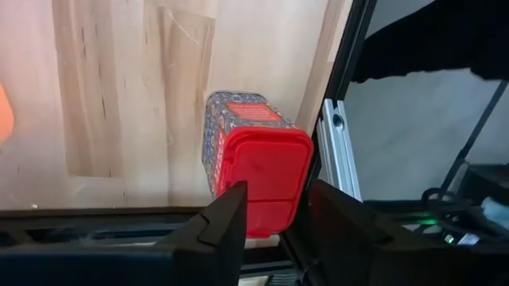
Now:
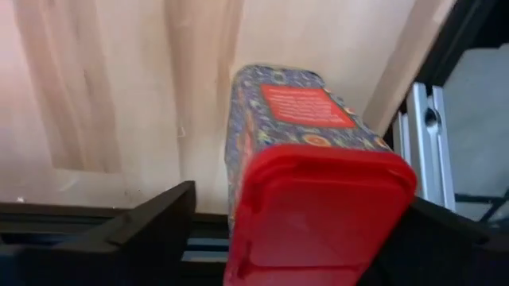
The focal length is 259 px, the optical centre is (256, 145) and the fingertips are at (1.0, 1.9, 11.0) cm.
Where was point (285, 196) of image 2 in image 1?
[246, 152]
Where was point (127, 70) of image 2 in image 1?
[132, 98]
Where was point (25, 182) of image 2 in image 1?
[40, 189]
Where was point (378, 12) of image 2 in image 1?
[294, 57]
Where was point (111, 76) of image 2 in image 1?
[121, 103]
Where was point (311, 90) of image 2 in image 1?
[257, 105]
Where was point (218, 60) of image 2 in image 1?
[195, 90]
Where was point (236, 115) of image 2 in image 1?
[210, 124]
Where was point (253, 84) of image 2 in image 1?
[221, 102]
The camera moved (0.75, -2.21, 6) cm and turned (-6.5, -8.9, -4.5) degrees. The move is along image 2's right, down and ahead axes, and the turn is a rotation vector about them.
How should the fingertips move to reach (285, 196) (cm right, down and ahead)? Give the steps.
In image 1: (246, 152)
Lens distortion: small
Corrected for the turn = (246, 152) rotated by (6.5, 8.9, 4.5) degrees = (287, 123)
Shift in y = 123 − 196 = -73 px
Pixels from centre = 123 − 145 = -22 px
Depth = (focal length × move down − pixels from centre × move ahead) ÷ shift = (259 × (-2.21) − (-22) × 6) ÷ (-73) = (-572.39 − (-132)) ÷ (-73) = -440.39 ÷ (-73) = 6.0 cm
Right of the camera = (x − centre x) × depth ÷ focal length = (285 − 256) × 6.0 ÷ 259 = 0.7 cm
Down from the camera = (y − centre y) × depth ÷ focal length = (196 − 145) × 6.0 ÷ 259 = 1.2 cm
From the fingertips = (right, down, depth) − fingertips = (0.7, 1.2, 6.0) − (1.0, 1.9, 11.0) = (-0.3, -0.7, -5.0) cm
Is that point where the fingertips would close? no
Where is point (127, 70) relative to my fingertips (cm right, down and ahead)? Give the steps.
In image 1: (132, 98)
Lens distortion: small
Corrected for the turn = (132, 98) rotated by (6.5, 8.9, 4.5) degrees = (181, 63)
Shift in x = 181 − 127 = 54 px
Pixels from centre = 181 − 256 = -75 px
Depth = (focal length × move right − pixels from centre × move ahead) ÷ shift = (259 × 0.75 − (-75) × 6) ÷ 54 = (194.25 − (-450)) ÷ 54 = 644.25 ÷ 54 = 11.9 cm
Right of the camera = (x − centre x) × depth ÷ focal length = (127 − 256) × 11.9 ÷ 259 = -5.9 cm
Down from the camera = (y − centre y) × depth ÷ focal length = (70 − 145) × 11.9 ÷ 259 = -3.4 cm
From the fingertips = (right, down, depth) − fingertips = (-5.9, -3.4, 11.9) − (1.0, 1.9, 11.0) = (-6.9, -5.3, 0.9) cm
Is that point where the fingertips would close? no
